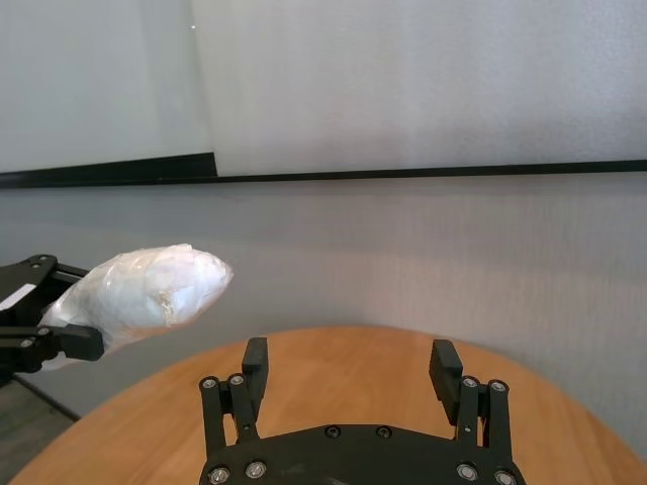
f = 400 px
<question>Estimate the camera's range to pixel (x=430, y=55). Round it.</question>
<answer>47 cm.</answer>
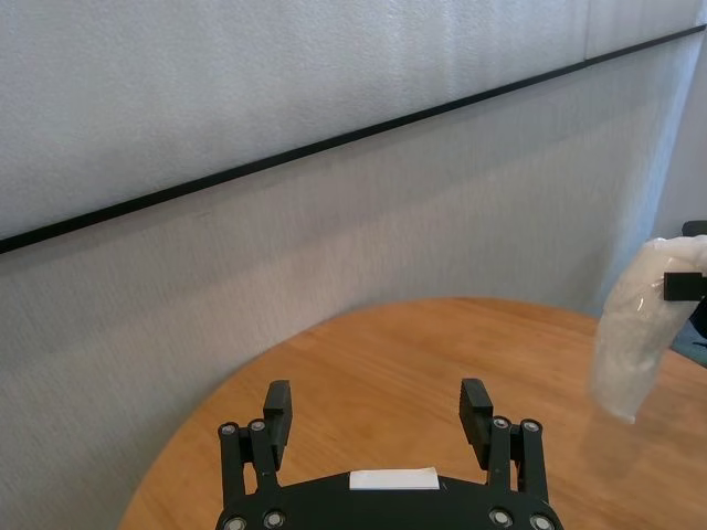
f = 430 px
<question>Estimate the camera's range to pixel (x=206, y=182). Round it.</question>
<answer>44 cm.</answer>
